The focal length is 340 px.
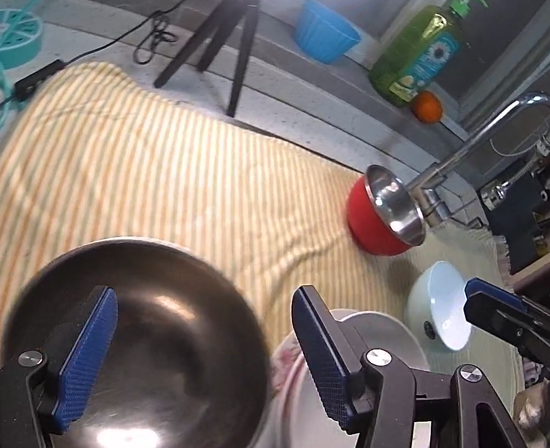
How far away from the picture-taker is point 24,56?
0.930ft

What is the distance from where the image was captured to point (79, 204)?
230 mm

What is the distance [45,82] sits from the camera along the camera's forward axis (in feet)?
0.856

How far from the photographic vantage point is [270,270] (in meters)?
0.300

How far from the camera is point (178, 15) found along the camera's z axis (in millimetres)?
396

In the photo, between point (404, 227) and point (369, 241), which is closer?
point (369, 241)

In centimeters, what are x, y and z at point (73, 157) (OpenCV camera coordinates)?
(-16.9, -5.6, 24.4)

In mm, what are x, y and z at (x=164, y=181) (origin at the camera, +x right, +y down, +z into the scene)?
(-99, -38, 288)

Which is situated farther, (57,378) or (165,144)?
(165,144)

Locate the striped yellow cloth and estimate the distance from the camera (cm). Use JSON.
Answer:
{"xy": [156, 179], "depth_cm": 28.3}

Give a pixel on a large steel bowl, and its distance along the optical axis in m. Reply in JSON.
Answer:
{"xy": [151, 365], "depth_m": 0.186}

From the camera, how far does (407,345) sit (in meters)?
0.290

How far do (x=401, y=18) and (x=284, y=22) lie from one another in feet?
0.786

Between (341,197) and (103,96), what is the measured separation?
30.8cm

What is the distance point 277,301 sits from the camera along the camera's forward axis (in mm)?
295

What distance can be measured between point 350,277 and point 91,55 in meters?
0.427

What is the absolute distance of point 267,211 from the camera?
340 mm

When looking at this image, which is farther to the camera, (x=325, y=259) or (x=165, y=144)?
(x=325, y=259)

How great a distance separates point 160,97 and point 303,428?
0.377 m
